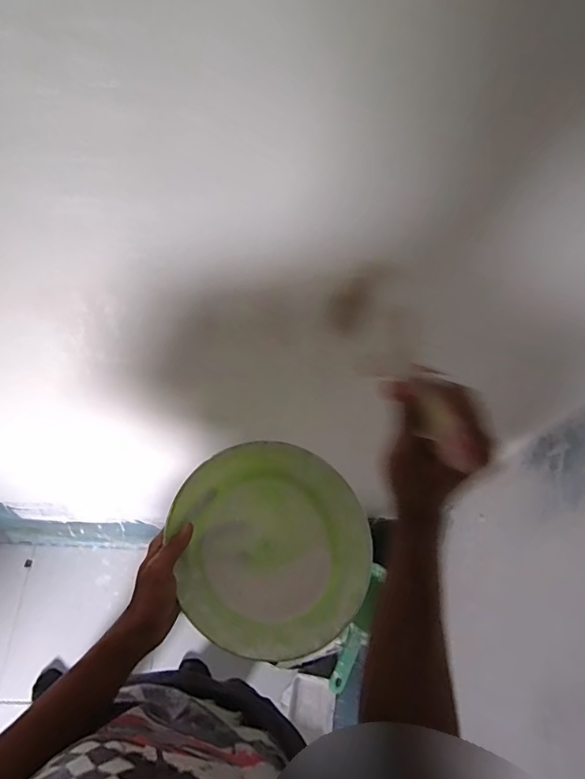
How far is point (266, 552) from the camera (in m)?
0.46
